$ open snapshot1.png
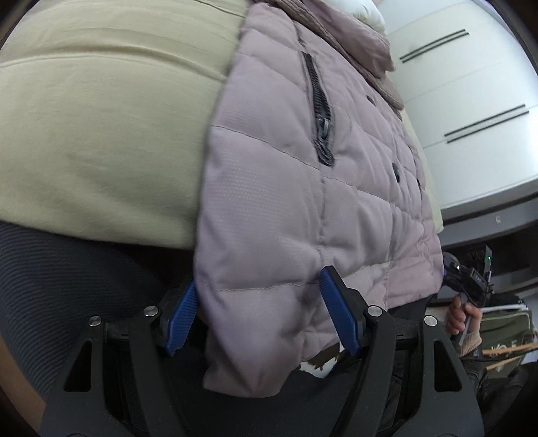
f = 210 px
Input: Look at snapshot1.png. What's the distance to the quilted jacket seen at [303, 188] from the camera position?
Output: 12.1 cm
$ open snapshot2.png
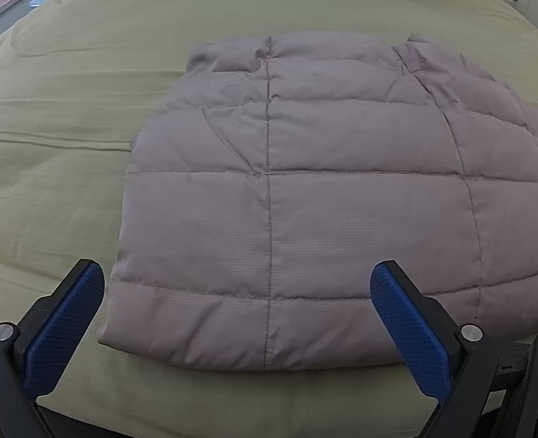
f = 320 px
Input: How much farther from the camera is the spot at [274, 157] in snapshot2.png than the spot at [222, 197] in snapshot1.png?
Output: 10.3 cm
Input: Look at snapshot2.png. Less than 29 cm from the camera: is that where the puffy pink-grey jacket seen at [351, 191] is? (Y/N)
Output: Y
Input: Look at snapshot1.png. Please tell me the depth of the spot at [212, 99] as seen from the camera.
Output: 10.5 cm
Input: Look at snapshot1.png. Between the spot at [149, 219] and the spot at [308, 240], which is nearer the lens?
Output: the spot at [149, 219]
